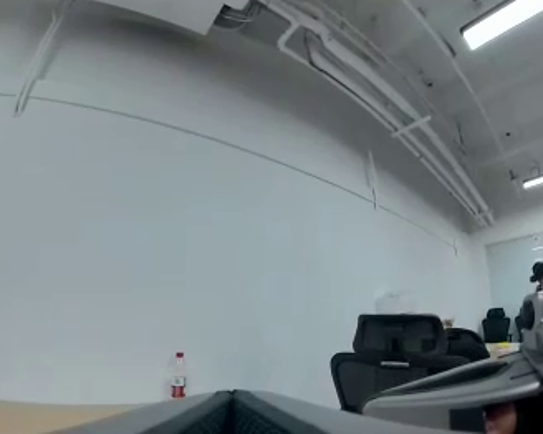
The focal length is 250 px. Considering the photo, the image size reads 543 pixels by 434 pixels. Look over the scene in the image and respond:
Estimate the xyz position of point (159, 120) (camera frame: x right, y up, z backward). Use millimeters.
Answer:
(-587, 550, -1274)

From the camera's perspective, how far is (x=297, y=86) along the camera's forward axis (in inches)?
87.77

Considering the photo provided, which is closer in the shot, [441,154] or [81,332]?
[81,332]

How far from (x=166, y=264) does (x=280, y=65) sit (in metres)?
2.063

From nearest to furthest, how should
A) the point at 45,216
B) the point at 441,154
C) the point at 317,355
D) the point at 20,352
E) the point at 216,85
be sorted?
1. the point at 20,352
2. the point at 45,216
3. the point at 317,355
4. the point at 216,85
5. the point at 441,154

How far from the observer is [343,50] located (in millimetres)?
1589

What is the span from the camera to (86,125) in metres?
1.019

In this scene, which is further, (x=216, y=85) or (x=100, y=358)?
(x=216, y=85)

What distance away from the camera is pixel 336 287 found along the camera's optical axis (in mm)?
1662

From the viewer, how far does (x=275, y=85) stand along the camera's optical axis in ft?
6.684

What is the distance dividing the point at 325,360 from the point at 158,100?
185.5 centimetres

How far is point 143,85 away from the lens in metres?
1.294

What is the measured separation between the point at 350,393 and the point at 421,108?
104.56 inches

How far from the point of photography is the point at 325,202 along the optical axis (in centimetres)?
187.0

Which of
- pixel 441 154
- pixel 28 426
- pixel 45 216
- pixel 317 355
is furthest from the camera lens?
pixel 441 154

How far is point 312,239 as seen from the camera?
1654 millimetres

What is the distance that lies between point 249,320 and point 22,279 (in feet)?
3.421

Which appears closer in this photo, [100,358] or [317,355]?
[100,358]

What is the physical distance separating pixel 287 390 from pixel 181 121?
1.623 metres

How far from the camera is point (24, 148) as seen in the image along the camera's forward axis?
802 mm

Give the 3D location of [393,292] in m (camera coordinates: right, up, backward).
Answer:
(1.116, -0.638, -2.114)

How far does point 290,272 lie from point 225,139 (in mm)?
881

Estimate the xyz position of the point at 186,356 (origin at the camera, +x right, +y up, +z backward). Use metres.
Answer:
(-0.367, -0.608, -0.931)
